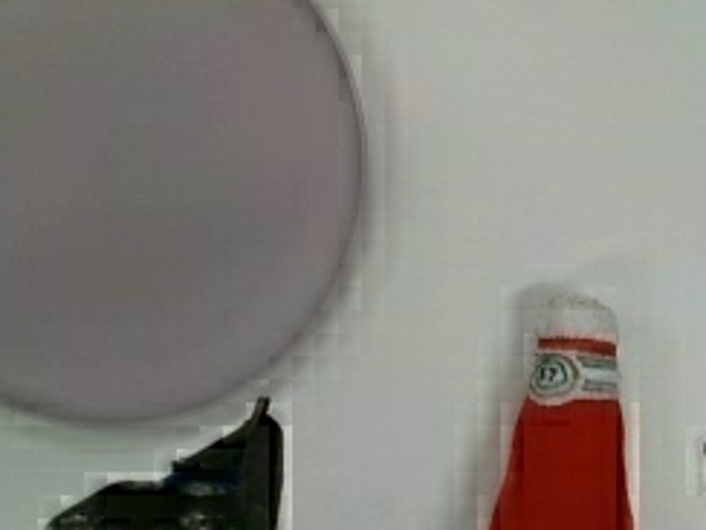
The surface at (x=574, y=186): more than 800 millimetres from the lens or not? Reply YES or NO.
NO
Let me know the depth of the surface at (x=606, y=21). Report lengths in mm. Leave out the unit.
385
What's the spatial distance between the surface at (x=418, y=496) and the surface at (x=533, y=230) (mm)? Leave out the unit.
129
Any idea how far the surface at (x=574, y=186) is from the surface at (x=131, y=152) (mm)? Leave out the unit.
188
